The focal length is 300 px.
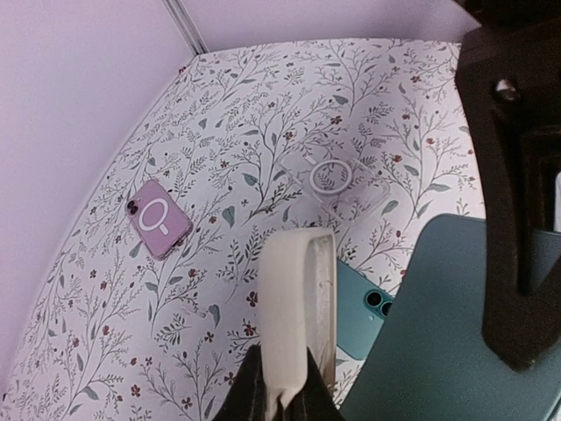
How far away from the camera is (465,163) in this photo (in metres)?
0.324

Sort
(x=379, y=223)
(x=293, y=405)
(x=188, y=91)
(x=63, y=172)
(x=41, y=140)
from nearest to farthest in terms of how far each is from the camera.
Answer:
(x=293, y=405)
(x=379, y=223)
(x=41, y=140)
(x=63, y=172)
(x=188, y=91)

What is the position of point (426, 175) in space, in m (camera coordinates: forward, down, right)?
(0.334, -0.037, 0.182)

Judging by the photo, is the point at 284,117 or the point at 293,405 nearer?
the point at 293,405

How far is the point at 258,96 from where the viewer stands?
1.714 feet

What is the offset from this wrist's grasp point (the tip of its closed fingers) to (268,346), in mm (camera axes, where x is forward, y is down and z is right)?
(-26, -17, -3)

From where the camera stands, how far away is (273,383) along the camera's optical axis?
0.219 feet

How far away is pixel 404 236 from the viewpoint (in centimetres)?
30.4

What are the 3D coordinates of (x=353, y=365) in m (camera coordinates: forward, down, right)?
(0.251, 0.151, 0.072)

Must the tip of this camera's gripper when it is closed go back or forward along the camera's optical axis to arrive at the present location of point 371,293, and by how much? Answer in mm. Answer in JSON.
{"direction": "forward", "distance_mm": 184}

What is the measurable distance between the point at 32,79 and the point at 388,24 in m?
0.713

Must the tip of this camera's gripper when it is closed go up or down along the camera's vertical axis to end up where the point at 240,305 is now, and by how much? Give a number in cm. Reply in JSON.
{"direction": "down", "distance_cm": 5.9}

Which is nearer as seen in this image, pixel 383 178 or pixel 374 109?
pixel 383 178

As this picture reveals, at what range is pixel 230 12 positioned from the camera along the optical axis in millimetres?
633

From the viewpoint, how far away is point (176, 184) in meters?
0.460

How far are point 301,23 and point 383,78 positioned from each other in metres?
0.282

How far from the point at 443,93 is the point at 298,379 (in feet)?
1.541

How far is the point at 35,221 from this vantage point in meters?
0.447

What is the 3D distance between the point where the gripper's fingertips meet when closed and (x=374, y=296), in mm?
209

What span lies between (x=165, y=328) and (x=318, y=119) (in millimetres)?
363

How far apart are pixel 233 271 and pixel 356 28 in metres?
0.555

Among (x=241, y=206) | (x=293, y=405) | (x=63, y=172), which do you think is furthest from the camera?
(x=63, y=172)

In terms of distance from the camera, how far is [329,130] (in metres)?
0.421

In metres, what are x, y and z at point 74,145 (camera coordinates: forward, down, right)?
(0.504, -0.124, -0.415)

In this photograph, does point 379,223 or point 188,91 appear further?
point 188,91

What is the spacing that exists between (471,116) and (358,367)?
254 mm

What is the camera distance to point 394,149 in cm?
36.8
